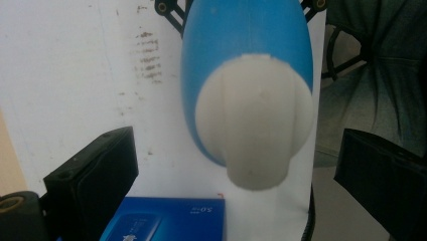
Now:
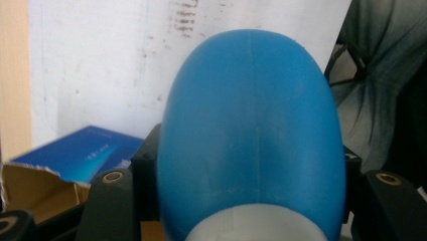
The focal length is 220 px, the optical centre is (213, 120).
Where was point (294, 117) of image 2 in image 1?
moved
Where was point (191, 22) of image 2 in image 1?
[158, 66]
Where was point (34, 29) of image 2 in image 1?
[9, 117]
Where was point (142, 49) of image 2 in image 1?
[117, 108]
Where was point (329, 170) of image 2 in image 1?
on the gripper
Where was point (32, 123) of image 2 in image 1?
hidden
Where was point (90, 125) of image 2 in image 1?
hidden
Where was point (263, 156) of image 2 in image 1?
moved
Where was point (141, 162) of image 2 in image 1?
on the gripper
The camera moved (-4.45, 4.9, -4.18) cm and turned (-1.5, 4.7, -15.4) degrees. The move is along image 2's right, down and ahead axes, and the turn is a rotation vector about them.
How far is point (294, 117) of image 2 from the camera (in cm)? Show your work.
Match in image 1: it moved, so can't triangulate
Estimated depth ≈ 6.7 cm
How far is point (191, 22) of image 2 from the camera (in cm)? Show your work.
Match in image 1: (158, 66)
Lens distortion: small
Without the rotation = (158, 66) rotated by (1.5, -4.7, 15.4) degrees = (156, 43)
Parallax in x = 156 - 191 = -35 px
Pixels from centre = 156 - 213 = -57 px
Depth = (focal length × move right - pixels from centre × move ahead) / parallax = (220 × (-4.45) - (-57) × (-4.18)) / (-35) = (-979 - 238.26) / (-35) = -1217.26 / (-35) = 34.8 cm
